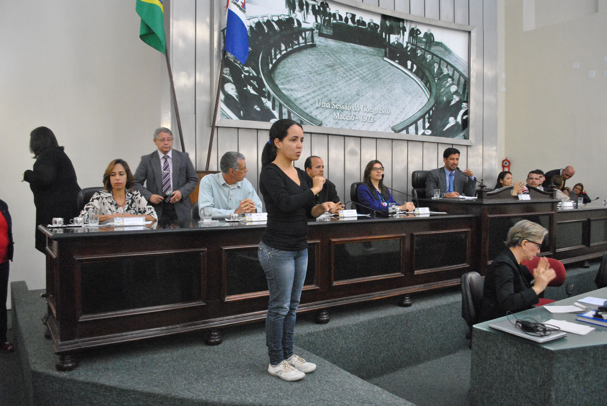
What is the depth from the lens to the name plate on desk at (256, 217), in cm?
251.2
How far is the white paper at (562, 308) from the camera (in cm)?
201.8
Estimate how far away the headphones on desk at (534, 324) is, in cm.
168.6
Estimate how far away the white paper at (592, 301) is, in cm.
214.8
